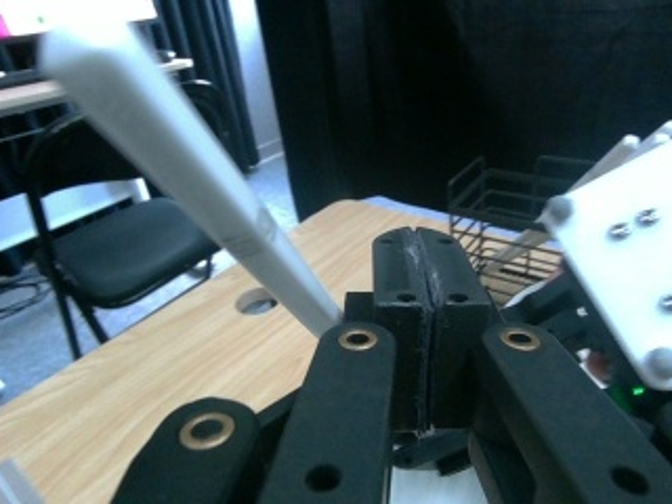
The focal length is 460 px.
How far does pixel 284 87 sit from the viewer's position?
1.423m

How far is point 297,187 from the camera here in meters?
1.609

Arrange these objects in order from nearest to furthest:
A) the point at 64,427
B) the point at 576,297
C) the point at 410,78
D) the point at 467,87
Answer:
1. the point at 576,297
2. the point at 64,427
3. the point at 467,87
4. the point at 410,78

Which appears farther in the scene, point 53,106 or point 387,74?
point 53,106

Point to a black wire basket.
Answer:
[496,194]

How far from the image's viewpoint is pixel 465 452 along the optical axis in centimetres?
17.3

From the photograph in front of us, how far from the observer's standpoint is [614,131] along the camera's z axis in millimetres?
1104

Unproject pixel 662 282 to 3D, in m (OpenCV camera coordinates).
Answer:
(0.076, 0.007, 0.100)

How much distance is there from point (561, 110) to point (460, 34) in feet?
1.159

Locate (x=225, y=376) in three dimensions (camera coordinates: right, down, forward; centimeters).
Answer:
(-9.7, 11.1, 41.2)

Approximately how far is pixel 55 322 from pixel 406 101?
1.432 metres

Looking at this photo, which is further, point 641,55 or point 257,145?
point 257,145

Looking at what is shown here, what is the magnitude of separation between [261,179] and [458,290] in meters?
2.545

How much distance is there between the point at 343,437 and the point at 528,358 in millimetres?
32

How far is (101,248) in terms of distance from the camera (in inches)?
42.49

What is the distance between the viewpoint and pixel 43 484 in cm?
34.4

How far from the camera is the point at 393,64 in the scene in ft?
4.755

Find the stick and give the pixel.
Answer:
[185,158]

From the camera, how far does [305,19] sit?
1321mm
